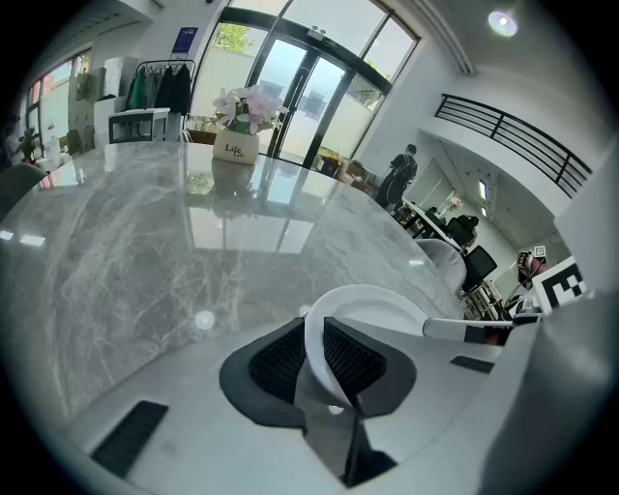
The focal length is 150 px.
Prompt: Which is nearest the camera out of pixel (328, 120) and pixel (199, 176)? Use a full sentence.
Response: Between pixel (328, 120) and pixel (199, 176), the one that comes first in depth is pixel (199, 176).

Prompt: Say the depth of pixel (344, 264). Use a full sentence.
Response: In this image, the depth of pixel (344, 264) is roughly 21 centimetres.

Prompt: What's the depth to pixel (218, 228)? Use a full sentence.
Response: From the viewpoint of this photo, pixel (218, 228) is 16 centimetres away.

Prompt: How far are pixel (218, 228) and pixel (199, 176) from each other? Use a full sentence.
Response: In the real scene, pixel (218, 228) and pixel (199, 176) are separated by 16 centimetres, point to point.

Prompt: How far is pixel (312, 143) from me, looking through this camera? Use a full sentence.
Response: Pixel (312, 143) has a depth from the camera of 259 centimetres.

Prompt: Compare the depth of pixel (195, 169) and pixel (245, 225); which is closer to the camera? Use a full sentence.
Response: Checking pixel (195, 169) against pixel (245, 225), the one with less depth is pixel (245, 225).

